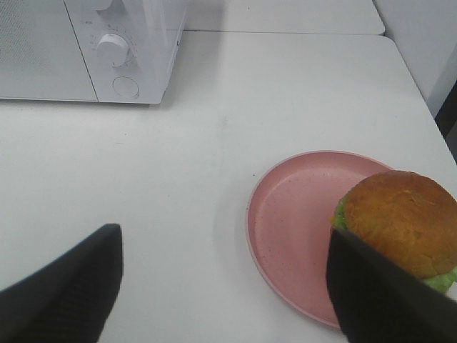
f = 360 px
What is the distance that the fingertips are from the pink plate at (292, 208)?
A. 30.3 cm
B. 51.7 cm
-> A
What lateral offset do the fingertips have to make up to be aligned with the burger at (403, 215)?
A. 14.1 cm to the right
B. 14.1 cm to the left
-> A
Along the approach direction, how far must the gripper still advance to reach the burger at (403, 215)?
A. 14.6 cm
B. 6.8 cm
-> A
